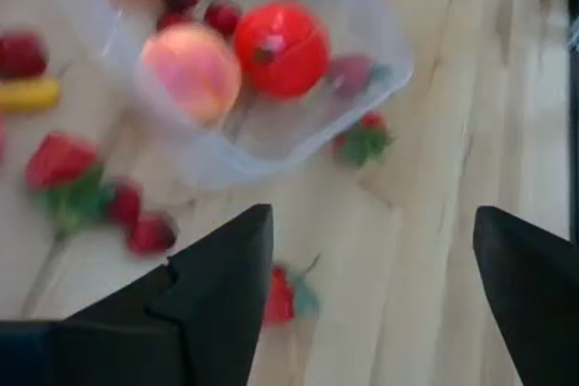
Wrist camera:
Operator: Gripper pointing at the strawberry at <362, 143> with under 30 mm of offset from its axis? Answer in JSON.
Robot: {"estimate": false}
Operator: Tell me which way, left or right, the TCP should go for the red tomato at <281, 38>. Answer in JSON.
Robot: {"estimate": "left"}
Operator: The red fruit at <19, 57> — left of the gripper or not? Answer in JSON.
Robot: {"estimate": true}
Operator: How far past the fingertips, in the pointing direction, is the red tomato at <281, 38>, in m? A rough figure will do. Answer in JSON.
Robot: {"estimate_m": 0.18}
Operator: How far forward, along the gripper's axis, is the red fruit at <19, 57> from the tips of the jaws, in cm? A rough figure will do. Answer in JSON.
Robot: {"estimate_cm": 13}
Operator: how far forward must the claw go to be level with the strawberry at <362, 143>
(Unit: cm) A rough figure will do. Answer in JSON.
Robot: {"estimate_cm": 20}
